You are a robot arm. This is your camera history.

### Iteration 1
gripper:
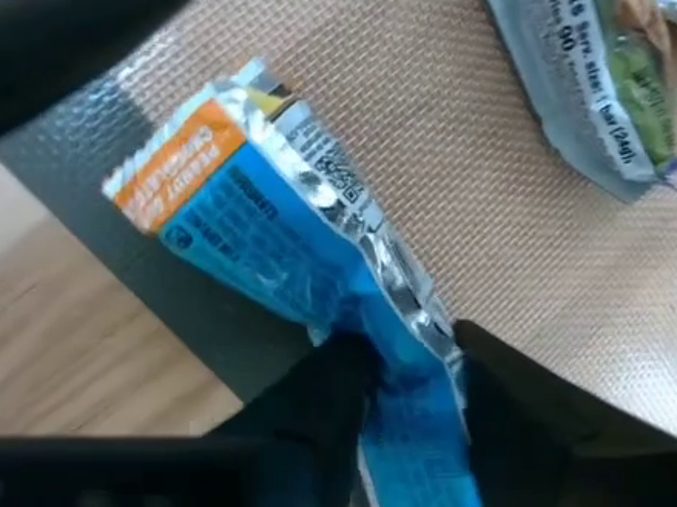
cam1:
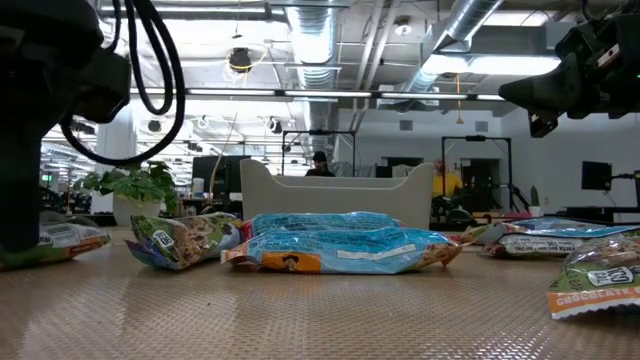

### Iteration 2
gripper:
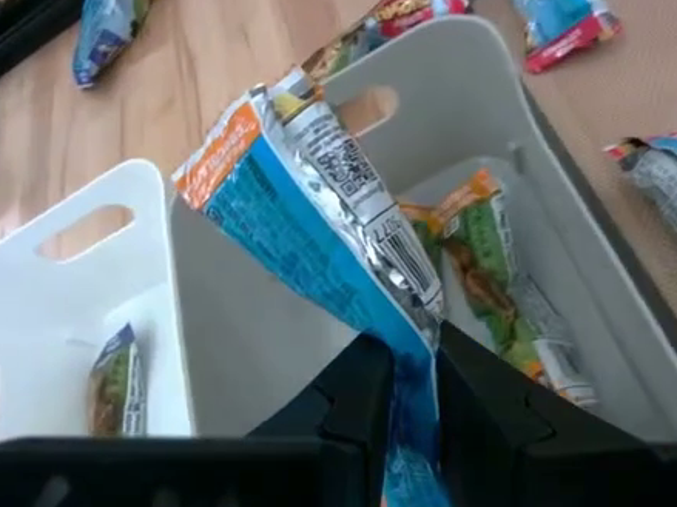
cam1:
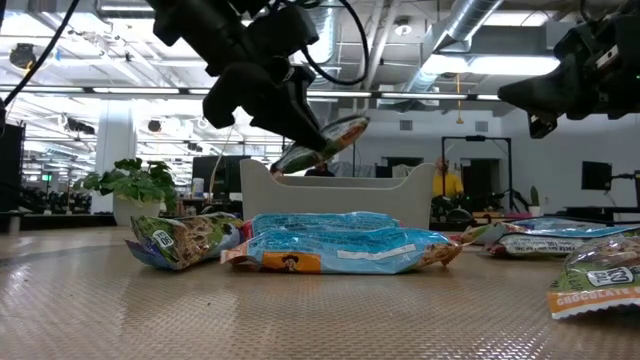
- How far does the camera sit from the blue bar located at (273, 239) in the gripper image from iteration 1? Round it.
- Estimated at 8 cm.
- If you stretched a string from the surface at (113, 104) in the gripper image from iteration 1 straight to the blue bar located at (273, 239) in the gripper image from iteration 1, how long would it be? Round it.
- About 5 cm apart.
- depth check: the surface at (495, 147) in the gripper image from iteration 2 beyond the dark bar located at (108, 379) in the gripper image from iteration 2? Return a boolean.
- false
